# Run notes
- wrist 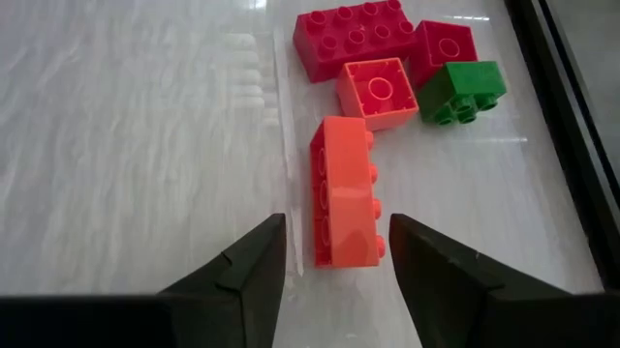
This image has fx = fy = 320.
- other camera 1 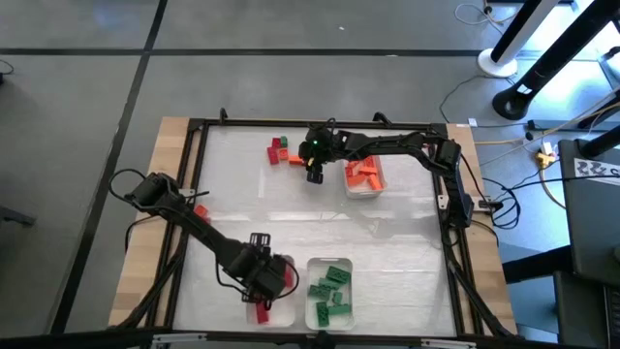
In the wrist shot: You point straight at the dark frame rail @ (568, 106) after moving 6 inches right and 1 inch up.
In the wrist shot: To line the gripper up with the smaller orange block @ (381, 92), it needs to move 1 inch right.
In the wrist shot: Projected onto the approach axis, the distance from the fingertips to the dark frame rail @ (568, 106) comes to 4 inches.
